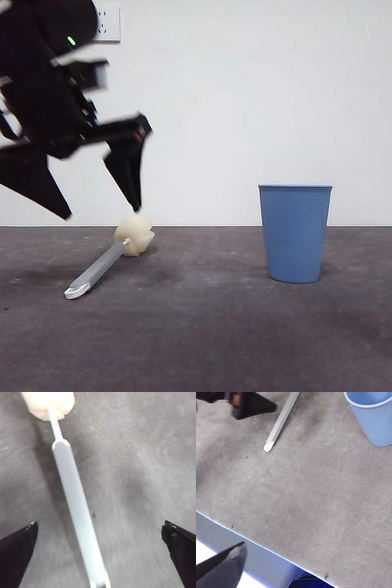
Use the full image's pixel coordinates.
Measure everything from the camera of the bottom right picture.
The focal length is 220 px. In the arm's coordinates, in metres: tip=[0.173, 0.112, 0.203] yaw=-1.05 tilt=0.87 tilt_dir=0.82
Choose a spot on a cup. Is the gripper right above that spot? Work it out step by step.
Cup: at (378, 417)
Spot straight below the gripper: (369, 583)
Error right in the image: about 0.041 m
Error up in the image: about 0.199 m
Image right, in the arm's axes = (cos(yaw), sin(yaw)) = (cos(-1.05), sin(-1.05)) = (0.498, -0.867)
Image up, in the arm's axes = (-sin(yaw), cos(yaw)) = (0.867, 0.498)
Move = error right * image right + error up * image up = 0.041 * (0.498, -0.867) + 0.199 * (0.867, 0.498) = (0.193, 0.064) m
New position = tip + move = (0.173, 0.112) + (0.193, 0.064) = (0.366, 0.176) m
Length of the move = sqrt(0.193^2 + 0.064^2) = 0.203 m
Lined up (within 0.02 m)? 0.203 >= 0.02, so no
